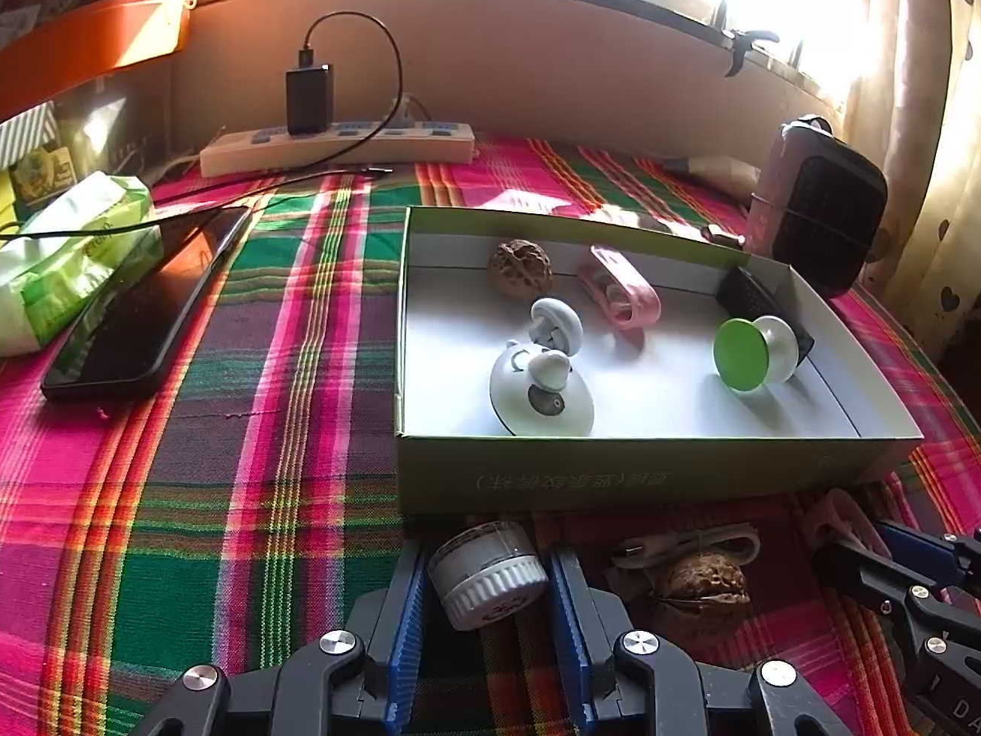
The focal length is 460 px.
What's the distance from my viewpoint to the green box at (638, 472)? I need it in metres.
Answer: Approximately 0.130m
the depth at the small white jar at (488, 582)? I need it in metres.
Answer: Approximately 0.101m
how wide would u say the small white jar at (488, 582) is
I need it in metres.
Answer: Approximately 0.025m
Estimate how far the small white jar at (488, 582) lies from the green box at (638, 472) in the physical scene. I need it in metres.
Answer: Approximately 0.057m
